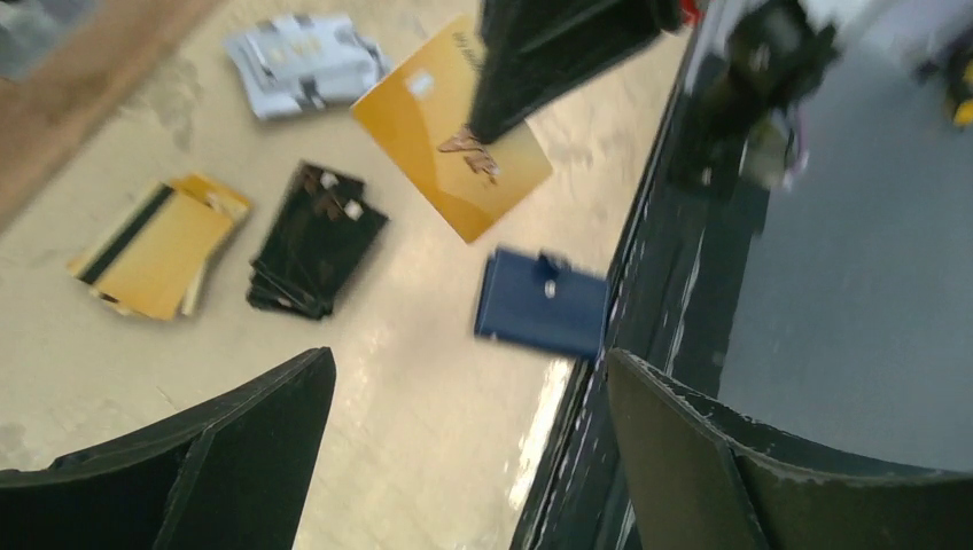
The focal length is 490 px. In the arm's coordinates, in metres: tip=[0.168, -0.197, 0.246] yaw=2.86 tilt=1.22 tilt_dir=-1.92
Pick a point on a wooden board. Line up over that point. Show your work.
Wooden board: pixel (55, 105)
Spot straight below the gripper: (421, 427)
Gap right in the image ~ -0.296 m
Gap up in the image ~ 0.232 m
Image right, in the arm's axes = (cos(yaw), sin(yaw)) = (cos(2.86), sin(2.86)) = (-0.961, 0.278)
Image up, in the arm's axes = (-sin(yaw), cos(yaw)) = (-0.278, -0.961)
Move = gap right * image right + gap up * image up = -0.296 * (-0.961, 0.278) + 0.232 * (-0.278, -0.961) = (0.220, -0.305) m
Target = tip + move = (0.168, -0.197) + (0.220, -0.305) = (0.388, -0.502) m
Length of the move = sqrt(0.220**2 + (-0.305)**2) = 0.376 m
Lined up to begin with (within 0.02 m)? 0.376 >= 0.02, so no
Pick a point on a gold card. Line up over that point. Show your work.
Gold card: pixel (474, 178)
Spot straight below the gripper: (421, 427)
Gap right in the image ~ 0.005 m
Gap up in the image ~ 0.082 m
Image right, in the arm's axes = (cos(yaw), sin(yaw)) = (cos(2.86), sin(2.86)) = (-0.961, 0.278)
Image up, in the arm's axes = (-sin(yaw), cos(yaw)) = (-0.278, -0.961)
Move = gap right * image right + gap up * image up = 0.005 * (-0.961, 0.278) + 0.082 * (-0.278, -0.961) = (-0.028, -0.077) m
Target = tip + move = (0.168, -0.197) + (-0.028, -0.077) = (0.140, -0.274) m
Length of the move = sqrt((-0.028)**2 + (-0.077)**2) = 0.082 m
Lined up to begin with (within 0.02 m)? 0.082 >= 0.02, so no
